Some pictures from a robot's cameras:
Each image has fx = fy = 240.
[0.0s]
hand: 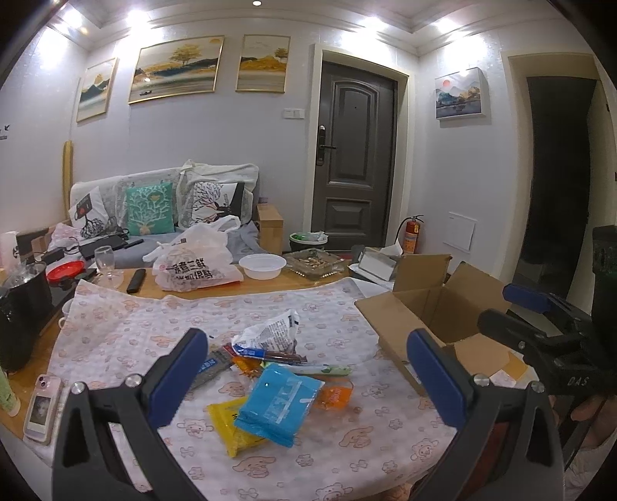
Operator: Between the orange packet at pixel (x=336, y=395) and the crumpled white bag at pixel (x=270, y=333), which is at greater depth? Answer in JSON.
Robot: {"value": "crumpled white bag"}
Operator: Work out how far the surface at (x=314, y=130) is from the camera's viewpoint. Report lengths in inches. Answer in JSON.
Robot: {"value_in": 68.9}
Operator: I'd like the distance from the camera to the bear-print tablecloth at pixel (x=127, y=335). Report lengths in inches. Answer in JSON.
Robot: {"value_in": 14.1}
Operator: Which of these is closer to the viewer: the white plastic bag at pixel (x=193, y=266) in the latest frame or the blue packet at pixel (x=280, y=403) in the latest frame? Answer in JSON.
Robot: {"value": "blue packet"}
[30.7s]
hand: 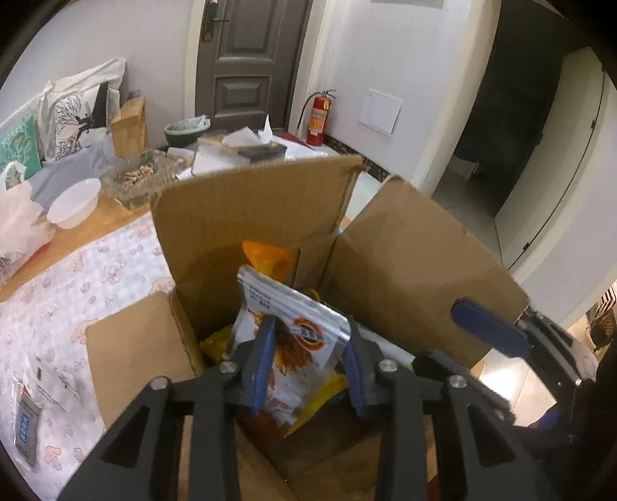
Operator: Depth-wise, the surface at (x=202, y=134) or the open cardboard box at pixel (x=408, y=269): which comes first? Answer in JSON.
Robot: {"value": "open cardboard box at pixel (x=408, y=269)"}
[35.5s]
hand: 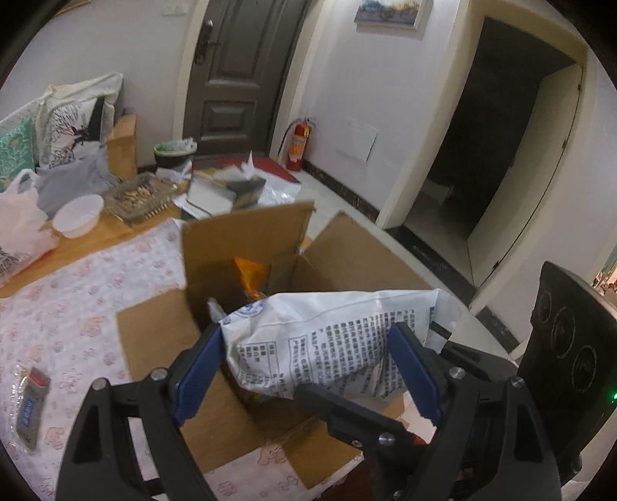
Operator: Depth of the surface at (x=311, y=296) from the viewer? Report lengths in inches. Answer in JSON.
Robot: {"value_in": 4.8}
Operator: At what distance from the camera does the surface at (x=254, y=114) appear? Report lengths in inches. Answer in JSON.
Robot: {"value_in": 71.0}
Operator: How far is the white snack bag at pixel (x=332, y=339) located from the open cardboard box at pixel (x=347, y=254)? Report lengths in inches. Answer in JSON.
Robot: {"value_in": 5.9}
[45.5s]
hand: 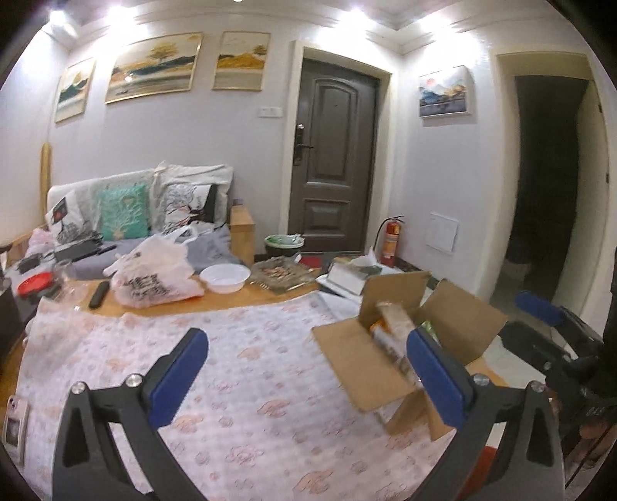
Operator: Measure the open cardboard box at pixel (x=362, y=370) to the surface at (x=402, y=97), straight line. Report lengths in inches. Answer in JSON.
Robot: {"value_in": 99.0}
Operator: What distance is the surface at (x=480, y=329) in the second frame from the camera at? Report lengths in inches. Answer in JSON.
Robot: {"value_in": 4.2}
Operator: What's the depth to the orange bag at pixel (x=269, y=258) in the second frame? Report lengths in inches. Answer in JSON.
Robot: {"value_in": 6.3}
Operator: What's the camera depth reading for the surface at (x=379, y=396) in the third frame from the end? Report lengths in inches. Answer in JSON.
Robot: {"value_in": 2.6}
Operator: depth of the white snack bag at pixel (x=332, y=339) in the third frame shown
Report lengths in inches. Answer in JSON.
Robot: {"value_in": 4.3}
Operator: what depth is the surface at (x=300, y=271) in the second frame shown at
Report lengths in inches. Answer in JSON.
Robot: {"value_in": 7.9}
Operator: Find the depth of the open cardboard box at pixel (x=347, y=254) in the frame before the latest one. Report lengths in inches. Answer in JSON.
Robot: {"value_in": 9.8}
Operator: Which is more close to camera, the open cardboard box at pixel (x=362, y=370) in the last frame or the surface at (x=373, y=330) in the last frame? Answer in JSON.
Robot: {"value": "open cardboard box at pixel (x=362, y=370) in the last frame"}
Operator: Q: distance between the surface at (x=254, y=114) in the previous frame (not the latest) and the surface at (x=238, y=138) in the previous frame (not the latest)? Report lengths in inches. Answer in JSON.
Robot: {"value_in": 10.6}
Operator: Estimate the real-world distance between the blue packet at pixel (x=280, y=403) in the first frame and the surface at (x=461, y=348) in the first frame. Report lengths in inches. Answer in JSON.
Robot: {"value_in": 9.4}
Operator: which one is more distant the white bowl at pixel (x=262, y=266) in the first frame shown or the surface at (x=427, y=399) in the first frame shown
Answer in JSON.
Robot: {"value": "white bowl at pixel (x=262, y=266) in the first frame shown"}
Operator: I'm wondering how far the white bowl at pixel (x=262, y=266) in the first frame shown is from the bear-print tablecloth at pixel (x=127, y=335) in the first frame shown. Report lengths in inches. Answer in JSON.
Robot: {"value_in": 17.1}
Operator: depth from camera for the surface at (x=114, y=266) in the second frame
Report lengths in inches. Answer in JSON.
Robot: {"value_in": 9.9}
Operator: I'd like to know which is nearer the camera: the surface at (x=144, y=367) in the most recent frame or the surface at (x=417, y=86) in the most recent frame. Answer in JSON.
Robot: {"value": "surface at (x=144, y=367) in the most recent frame"}
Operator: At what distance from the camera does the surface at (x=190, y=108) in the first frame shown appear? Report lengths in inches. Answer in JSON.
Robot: {"value_in": 56.0}
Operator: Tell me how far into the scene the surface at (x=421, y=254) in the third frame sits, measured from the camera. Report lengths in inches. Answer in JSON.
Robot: {"value_in": 61.1}
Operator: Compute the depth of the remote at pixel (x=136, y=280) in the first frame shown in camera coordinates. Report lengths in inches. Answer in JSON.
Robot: {"value_in": 22.3}
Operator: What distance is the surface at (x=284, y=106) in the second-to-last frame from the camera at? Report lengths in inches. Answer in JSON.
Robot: {"value_in": 70.9}
